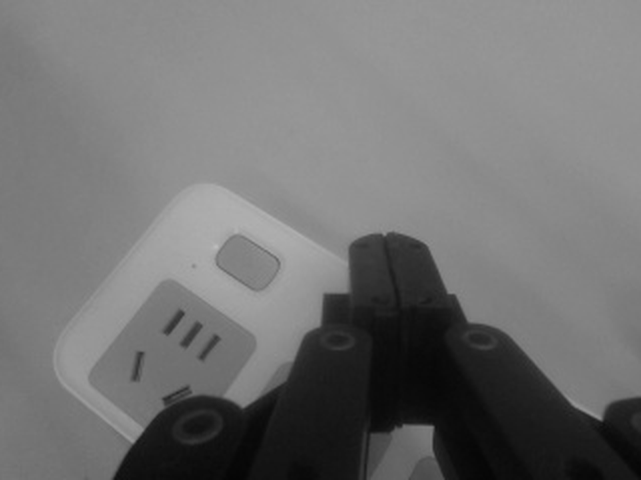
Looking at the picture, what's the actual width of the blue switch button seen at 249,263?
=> 12 mm.
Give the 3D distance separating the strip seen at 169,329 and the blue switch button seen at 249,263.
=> 28 mm.
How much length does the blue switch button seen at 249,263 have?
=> 17 mm.
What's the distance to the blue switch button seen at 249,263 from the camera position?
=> 125 mm.
